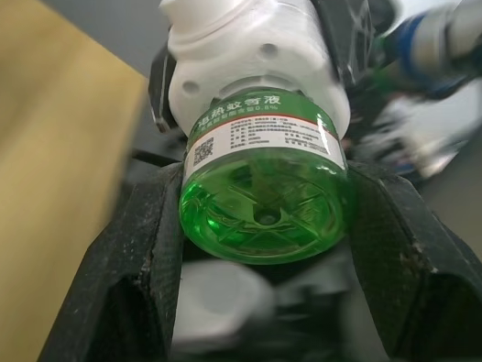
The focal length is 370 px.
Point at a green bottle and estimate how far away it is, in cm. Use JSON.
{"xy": [263, 193], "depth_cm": 8.3}
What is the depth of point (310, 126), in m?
0.084
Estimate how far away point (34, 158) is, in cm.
31.7
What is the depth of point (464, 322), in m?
0.058
